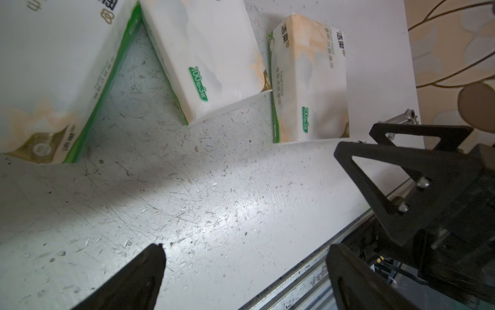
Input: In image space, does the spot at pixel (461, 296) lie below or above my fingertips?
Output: The spot at pixel (461, 296) appears below the fingertips in the camera image.
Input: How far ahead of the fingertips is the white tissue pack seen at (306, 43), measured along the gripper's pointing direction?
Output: Looks like 0.161 m.
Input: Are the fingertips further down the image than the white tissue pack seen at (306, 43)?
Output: Yes.
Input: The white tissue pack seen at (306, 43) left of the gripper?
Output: no
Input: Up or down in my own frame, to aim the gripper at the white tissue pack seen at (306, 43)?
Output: Shift up.
